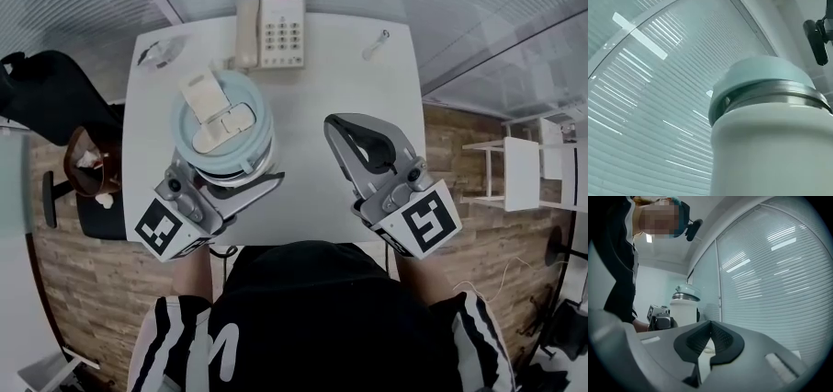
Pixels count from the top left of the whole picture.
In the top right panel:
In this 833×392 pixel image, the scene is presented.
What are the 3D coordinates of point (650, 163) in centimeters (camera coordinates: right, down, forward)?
(-20.4, 19.0, 42.2)

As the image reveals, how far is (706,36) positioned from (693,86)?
0.320m

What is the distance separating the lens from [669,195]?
40.5cm

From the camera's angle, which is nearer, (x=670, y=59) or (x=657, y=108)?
(x=657, y=108)

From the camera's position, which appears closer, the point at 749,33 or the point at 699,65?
the point at 699,65

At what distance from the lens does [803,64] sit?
2.197 meters

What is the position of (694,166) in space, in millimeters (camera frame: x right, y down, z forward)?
(-76, 249, 497)

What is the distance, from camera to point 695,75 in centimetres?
65.6

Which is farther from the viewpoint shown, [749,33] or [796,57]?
[796,57]

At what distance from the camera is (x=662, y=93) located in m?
0.537

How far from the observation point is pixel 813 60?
208.8cm

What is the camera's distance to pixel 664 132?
49.1cm

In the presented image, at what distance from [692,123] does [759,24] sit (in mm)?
1119

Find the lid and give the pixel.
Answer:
(766, 85)

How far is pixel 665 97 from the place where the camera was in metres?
0.538

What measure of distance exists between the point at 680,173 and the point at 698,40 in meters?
0.611

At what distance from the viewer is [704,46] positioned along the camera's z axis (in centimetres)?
75.3

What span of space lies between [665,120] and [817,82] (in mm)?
2930
